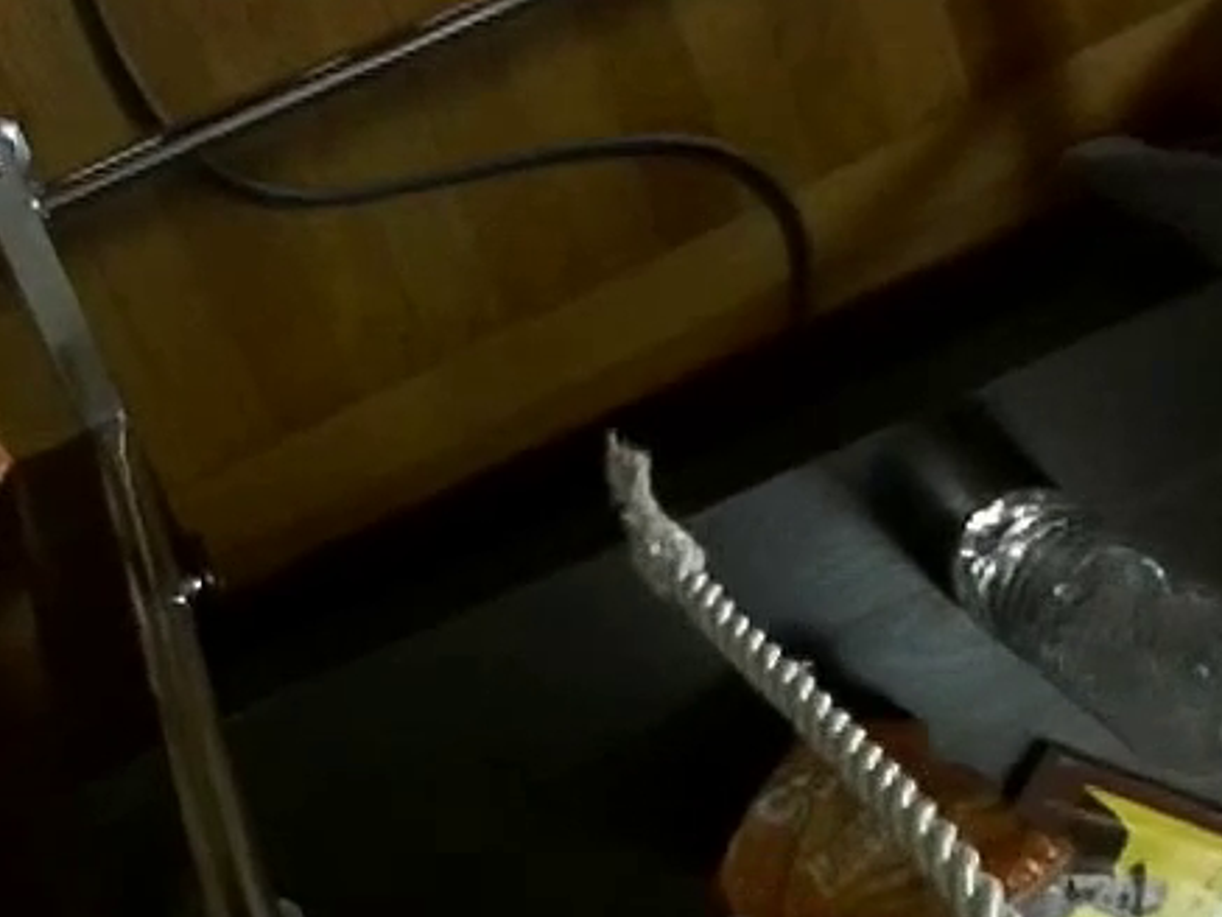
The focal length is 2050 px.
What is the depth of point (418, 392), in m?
1.24
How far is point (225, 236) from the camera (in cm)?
118.3
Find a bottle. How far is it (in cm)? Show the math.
Position in the image: (1136, 636)
Opposite edges: (1086, 708), (1185, 576)
Apparent size = √((1185 − 1086)² + (708 − 576)²) = 165 px
True size ≈ 5.9 cm
Distance from the camera = focal length × true size ÷ apparent size = 2050 × 5.9 ÷ 165 = 73.3 cm
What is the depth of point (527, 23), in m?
1.16
